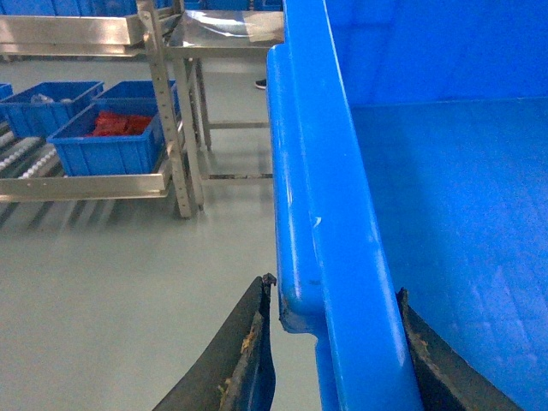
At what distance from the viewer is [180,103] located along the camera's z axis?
1318mm

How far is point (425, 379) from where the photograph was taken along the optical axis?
2.57 inches

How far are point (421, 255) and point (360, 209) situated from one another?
0.601 ft

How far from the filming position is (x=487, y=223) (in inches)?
10.14

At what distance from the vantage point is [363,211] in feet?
0.27

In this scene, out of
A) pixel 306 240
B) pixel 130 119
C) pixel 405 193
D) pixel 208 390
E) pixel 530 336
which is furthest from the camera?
pixel 130 119

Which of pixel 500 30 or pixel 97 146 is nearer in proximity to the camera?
pixel 500 30

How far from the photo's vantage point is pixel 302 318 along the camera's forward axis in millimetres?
80

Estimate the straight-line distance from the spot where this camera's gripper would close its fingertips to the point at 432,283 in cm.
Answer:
16.5

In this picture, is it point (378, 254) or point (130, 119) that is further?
point (130, 119)

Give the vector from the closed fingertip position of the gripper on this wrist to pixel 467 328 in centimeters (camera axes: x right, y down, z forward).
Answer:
(11.0, 5.2, 12.1)

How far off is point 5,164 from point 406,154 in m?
1.71

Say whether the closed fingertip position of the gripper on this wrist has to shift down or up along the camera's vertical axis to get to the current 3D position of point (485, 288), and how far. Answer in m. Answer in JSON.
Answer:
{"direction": "down", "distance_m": 0.029}

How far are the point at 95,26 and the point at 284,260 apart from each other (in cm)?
118.5

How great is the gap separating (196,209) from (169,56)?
0.74 m

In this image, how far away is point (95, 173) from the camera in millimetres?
1299

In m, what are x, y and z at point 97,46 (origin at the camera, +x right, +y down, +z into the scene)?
(-0.544, -0.488, 1.013)

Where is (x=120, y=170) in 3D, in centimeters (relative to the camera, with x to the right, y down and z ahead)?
(-60.7, -15.6, 129.7)

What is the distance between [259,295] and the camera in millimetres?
86

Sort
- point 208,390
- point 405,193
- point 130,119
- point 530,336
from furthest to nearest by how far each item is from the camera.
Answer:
point 130,119
point 405,193
point 530,336
point 208,390

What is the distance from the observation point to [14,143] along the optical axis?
1.63 metres

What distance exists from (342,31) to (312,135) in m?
0.18

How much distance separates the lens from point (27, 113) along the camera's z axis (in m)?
1.60

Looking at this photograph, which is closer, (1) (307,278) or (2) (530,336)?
(1) (307,278)

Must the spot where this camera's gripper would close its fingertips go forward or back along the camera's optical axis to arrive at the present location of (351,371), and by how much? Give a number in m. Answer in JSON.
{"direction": "back", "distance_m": 0.035}

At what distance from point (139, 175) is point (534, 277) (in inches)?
50.72

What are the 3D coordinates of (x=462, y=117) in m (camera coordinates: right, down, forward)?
(0.157, -0.082, 0.300)
